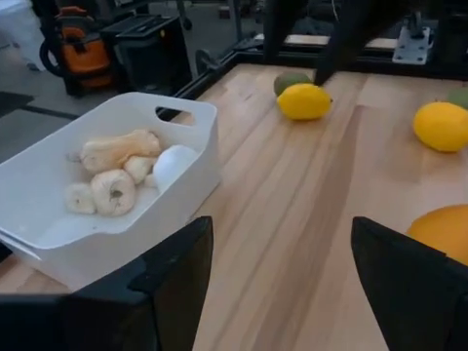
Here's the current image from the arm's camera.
**What horizontal-and-vertical displacement aligns the gripper with the white tray seen at (76, 247)? Tell me briefly.**
126 millimeters to the left and 54 millimeters down should do it.

**How far past the fingertips, in the pointing direction, is the yellow fruit seen at (460, 229)? Tell me briefly.**
89 millimeters forward.

**In this wrist-cam shot, is the yellow fruit seen at (460, 229) on the left or the right side of the fingers? Tell me briefly.**
Right!

**how far is the white tray seen at (76, 247) in front of gripper along the direction its pointing
Tell me briefly.**
77 millimeters or so.

